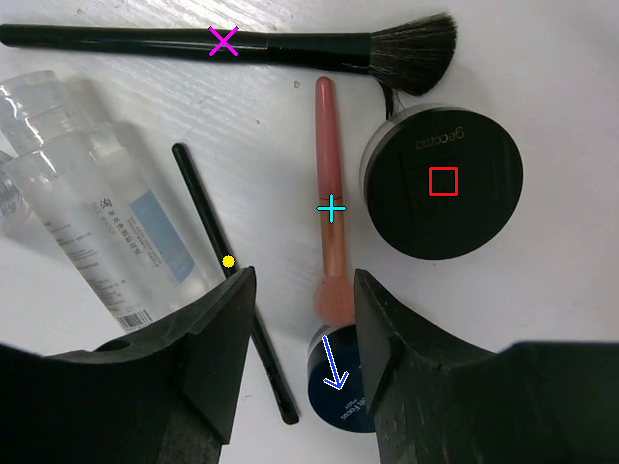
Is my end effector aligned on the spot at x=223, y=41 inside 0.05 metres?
nope

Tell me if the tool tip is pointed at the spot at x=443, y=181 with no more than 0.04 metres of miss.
nope

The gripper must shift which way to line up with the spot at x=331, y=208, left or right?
right

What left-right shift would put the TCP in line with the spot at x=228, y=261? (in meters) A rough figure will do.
0.04 metres to the left

